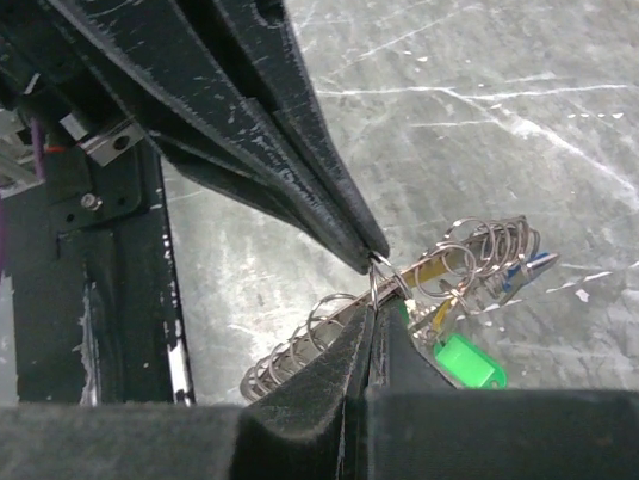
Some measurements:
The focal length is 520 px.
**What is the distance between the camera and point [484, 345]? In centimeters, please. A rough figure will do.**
30 cm or so.

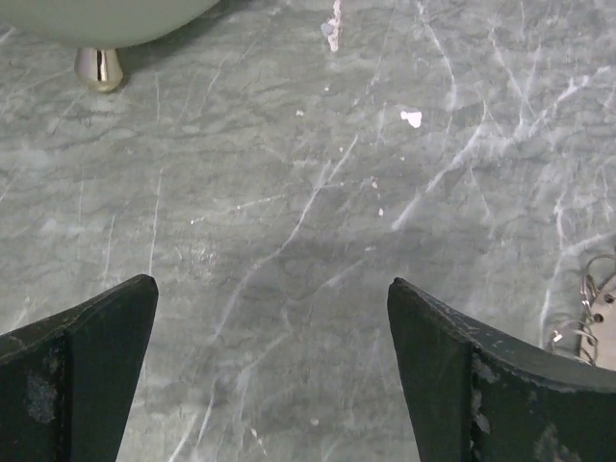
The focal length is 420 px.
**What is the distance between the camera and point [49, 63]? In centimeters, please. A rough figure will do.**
25 cm or so.

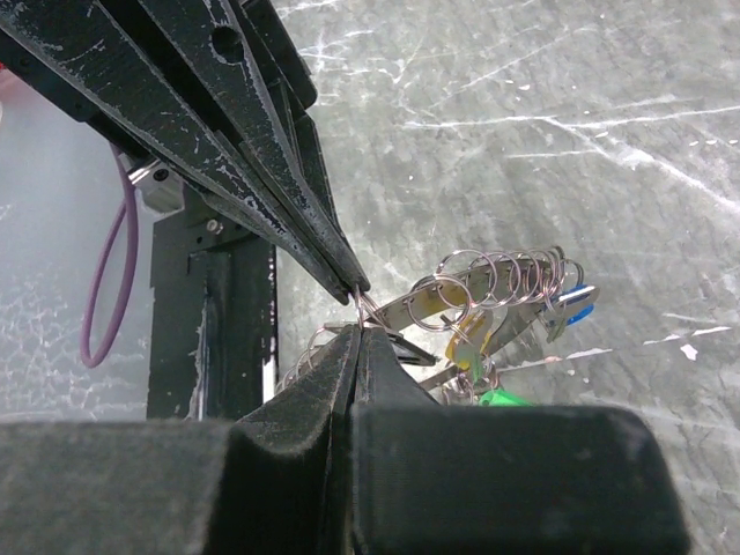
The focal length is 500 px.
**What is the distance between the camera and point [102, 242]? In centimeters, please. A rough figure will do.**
49 cm or so.

